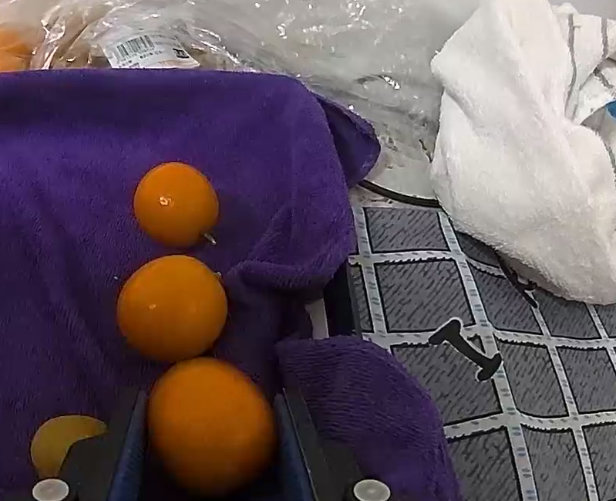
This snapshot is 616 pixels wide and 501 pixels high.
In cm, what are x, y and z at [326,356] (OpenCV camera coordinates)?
(0.6, 2.9, 13.0)

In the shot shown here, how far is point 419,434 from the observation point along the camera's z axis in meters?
0.111

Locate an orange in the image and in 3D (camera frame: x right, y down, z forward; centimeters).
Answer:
[209,426], at (-2.2, 4.1, 10.4)

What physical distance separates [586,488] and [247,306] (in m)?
0.147

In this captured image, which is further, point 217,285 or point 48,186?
point 48,186

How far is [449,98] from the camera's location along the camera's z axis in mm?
251

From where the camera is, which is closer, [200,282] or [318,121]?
[200,282]

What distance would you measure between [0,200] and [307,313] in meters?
0.145

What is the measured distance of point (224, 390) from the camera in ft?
0.364

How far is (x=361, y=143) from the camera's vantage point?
0.235 meters

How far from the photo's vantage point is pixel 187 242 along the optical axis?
174mm

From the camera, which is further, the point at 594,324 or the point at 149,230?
the point at 594,324

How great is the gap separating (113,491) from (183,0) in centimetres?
28.4

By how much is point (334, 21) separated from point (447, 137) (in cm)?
12.7

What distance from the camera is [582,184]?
0.566ft

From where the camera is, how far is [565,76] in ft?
0.627

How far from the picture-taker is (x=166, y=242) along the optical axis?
0.566 ft

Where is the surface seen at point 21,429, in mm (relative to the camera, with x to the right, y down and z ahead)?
(-85, 54, 117)
